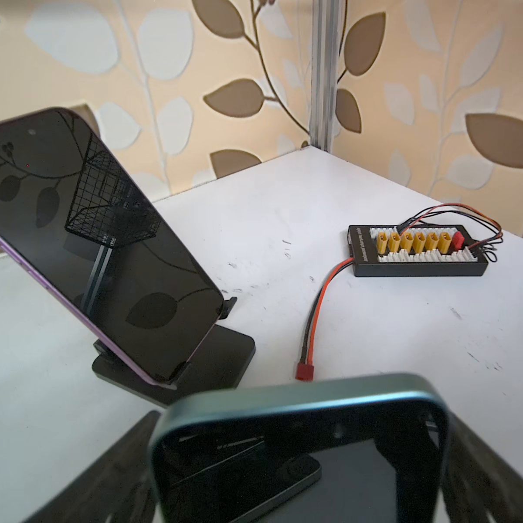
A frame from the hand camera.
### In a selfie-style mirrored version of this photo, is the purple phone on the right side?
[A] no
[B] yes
[B]

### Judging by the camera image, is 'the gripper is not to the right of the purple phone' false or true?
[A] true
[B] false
[B]

